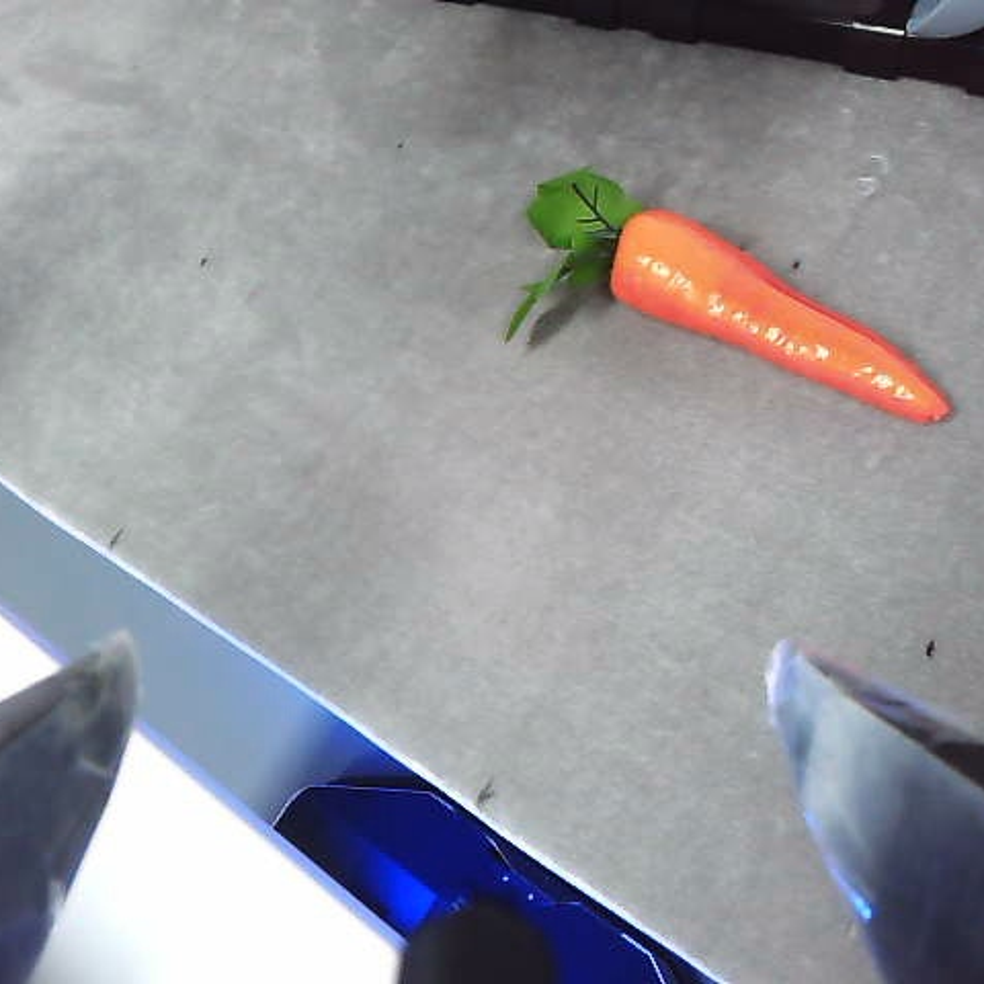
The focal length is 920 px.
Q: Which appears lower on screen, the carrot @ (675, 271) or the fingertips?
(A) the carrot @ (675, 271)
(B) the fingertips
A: B
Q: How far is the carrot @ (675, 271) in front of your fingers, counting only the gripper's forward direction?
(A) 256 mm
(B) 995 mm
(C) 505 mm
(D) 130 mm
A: A
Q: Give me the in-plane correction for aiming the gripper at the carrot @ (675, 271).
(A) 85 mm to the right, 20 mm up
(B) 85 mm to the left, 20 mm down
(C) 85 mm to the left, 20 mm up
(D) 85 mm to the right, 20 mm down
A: A
